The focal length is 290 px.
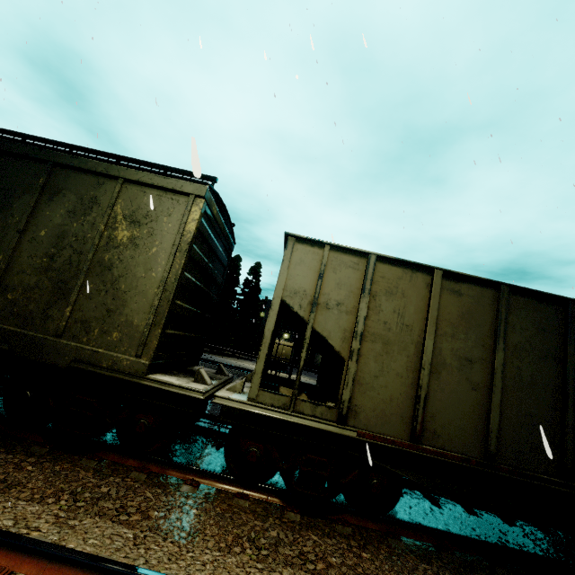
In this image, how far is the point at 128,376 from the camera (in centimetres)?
456

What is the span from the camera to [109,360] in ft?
14.9

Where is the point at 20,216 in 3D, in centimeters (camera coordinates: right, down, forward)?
(-468, -124, 504)

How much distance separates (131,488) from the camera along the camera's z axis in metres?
4.08

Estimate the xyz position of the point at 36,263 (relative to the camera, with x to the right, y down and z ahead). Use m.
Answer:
(-4.25, -0.40, 4.87)

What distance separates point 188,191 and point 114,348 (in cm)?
291

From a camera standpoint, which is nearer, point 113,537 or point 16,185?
point 113,537

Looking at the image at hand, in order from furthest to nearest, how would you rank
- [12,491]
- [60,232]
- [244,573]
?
[60,232], [12,491], [244,573]

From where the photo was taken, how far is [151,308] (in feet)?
15.4

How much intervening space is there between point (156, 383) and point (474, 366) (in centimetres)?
514

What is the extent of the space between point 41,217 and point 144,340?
9.58 feet

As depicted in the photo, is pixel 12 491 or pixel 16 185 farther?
pixel 16 185

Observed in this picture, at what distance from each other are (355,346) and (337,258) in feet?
5.02

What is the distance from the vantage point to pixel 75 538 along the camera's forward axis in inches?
119

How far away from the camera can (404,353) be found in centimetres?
471

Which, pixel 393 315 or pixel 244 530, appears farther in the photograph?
pixel 393 315

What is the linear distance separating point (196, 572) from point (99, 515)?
1.49 m

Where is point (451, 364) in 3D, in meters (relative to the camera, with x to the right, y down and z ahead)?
(2.68, 1.25, 4.70)

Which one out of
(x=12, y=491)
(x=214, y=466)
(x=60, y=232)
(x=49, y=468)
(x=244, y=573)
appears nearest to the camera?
(x=244, y=573)

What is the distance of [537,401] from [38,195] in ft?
29.9

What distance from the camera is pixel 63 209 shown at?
508cm

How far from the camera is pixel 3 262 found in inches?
189

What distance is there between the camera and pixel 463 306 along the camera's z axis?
4898 millimetres
